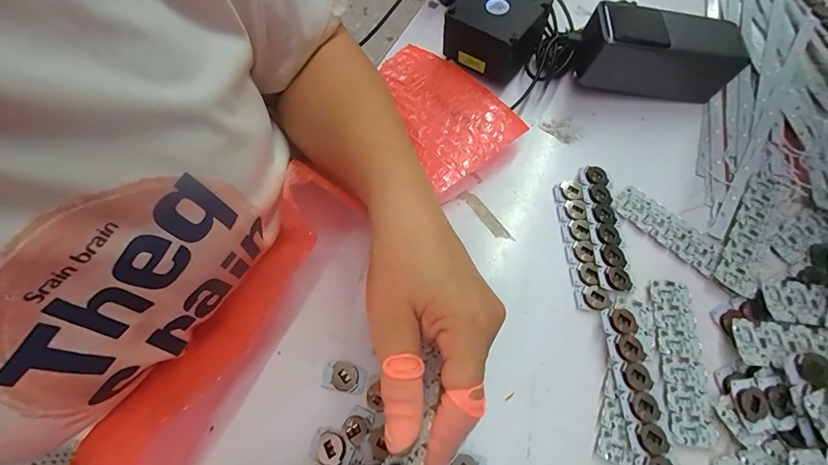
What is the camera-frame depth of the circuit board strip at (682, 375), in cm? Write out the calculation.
Edges: (664, 280), (696, 447)
Actual span across the view ≈ 11.6 cm
Apparent span = √((696 - 664)² + (447 - 280)²) = 170 px
Focal length ≈ 380 px
Depth = focal length · actual span / apparent span = 380 · 11.6 / 170 = 25.9 cm
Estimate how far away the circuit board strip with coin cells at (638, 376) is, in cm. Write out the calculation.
Edges: (630, 311), (629, 463)
Actual span across the view ≈ 10.0 cm
Apparent span = √((630 - 629)² + (463 - 311)²) = 152 px
Depth = focal length · actual span / apparent span = 380 · 10.0 / 152 = 25.0 cm
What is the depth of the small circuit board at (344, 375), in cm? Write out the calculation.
Edges: (323, 371), (366, 383)
Actual span across the view ≈ 3.1 cm
Apparent span = √((366 - 323)² + (383 - 371)²) = 45 px
Depth = focal length · actual span / apparent span = 380 · 3.1 / 45 = 26.2 cm
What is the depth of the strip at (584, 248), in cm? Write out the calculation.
Edges: (570, 181), (597, 310)
Actual span across the view ≈ 10.4 cm
Apparent span = √((597 - 570)² + (310 - 181)²) = 132 px
Depth = focal length · actual span / apparent span = 380 · 10.4 / 132 = 29.9 cm
